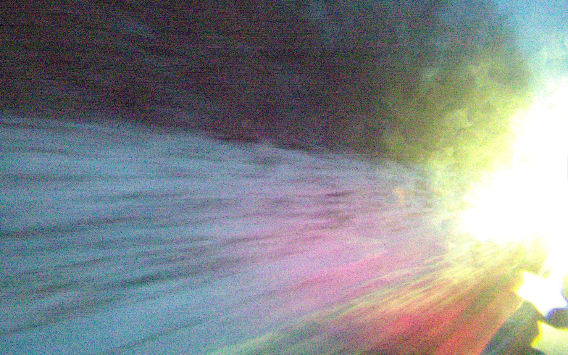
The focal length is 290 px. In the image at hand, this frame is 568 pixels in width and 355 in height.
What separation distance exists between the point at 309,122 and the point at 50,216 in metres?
7.69

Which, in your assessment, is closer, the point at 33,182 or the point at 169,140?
the point at 33,182

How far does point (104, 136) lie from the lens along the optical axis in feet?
15.6

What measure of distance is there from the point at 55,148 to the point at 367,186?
21.2 ft

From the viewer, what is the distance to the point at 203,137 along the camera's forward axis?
20.2 ft

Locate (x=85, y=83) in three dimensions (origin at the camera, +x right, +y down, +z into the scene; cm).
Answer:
(-330, -147, 497)

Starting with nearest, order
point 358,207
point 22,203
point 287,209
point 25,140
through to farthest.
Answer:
point 22,203, point 25,140, point 287,209, point 358,207

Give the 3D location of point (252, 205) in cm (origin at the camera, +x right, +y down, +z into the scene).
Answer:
(-46, 51, 499)

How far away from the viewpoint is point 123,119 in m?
5.16

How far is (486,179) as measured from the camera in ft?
52.5

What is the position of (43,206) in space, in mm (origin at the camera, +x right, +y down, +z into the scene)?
(-2672, 352, 3317)

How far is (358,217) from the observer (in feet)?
20.9

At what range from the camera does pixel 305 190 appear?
608cm

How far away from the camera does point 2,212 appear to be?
10.2 feet

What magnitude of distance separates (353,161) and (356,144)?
68.7 inches

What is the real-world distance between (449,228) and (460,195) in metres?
3.93

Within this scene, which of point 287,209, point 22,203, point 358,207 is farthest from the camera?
point 358,207

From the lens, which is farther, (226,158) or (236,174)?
(226,158)

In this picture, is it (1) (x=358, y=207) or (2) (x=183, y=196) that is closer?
(2) (x=183, y=196)

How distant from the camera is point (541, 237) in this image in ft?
21.7

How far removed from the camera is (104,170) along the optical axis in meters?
4.11

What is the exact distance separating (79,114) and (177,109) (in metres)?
1.99

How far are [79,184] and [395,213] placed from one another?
21.4ft
